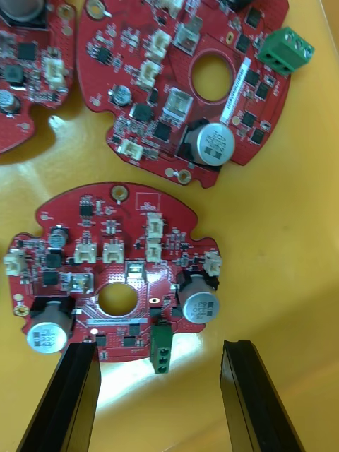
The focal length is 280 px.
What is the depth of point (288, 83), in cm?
12.3
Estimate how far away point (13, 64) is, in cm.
10.1
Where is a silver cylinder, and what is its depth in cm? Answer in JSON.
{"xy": [197, 301], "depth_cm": 11.1}
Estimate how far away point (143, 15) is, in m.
0.101
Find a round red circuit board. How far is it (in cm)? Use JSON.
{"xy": [109, 52], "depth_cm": 10.0}
